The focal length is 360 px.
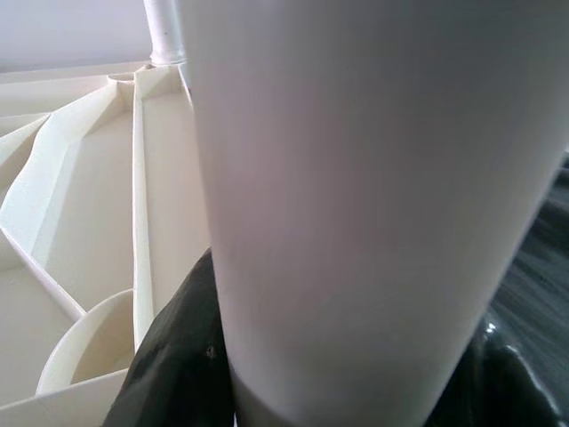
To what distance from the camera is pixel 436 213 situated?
0.152ft

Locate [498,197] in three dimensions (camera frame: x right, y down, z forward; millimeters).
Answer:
(28, -2, 47)

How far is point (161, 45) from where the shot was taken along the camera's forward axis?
16.60 inches

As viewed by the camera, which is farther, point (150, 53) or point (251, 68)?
point (150, 53)

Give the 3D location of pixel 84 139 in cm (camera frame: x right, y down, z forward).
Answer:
(-20.0, -6.9, 35.7)

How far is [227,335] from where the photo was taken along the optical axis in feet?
0.20

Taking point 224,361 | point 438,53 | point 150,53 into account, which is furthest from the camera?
point 150,53

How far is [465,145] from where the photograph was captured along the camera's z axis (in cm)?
4.2

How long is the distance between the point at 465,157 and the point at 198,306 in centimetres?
4.8

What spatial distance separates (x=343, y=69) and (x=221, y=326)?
0.148 feet

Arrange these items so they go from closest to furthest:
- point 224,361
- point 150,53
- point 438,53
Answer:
point 438,53
point 224,361
point 150,53

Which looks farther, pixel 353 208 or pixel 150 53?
pixel 150 53

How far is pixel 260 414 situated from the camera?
0.197ft

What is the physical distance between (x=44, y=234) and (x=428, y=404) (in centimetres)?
24.5

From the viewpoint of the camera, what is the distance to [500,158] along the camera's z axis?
4.4 cm

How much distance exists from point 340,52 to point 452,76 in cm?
1.3

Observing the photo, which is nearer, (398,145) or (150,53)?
(398,145)

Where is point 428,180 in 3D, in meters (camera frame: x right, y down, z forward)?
(0.018, -0.004, 0.044)

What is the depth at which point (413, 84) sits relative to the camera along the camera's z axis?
4.0 centimetres

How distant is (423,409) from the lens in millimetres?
60

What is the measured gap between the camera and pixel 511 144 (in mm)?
43
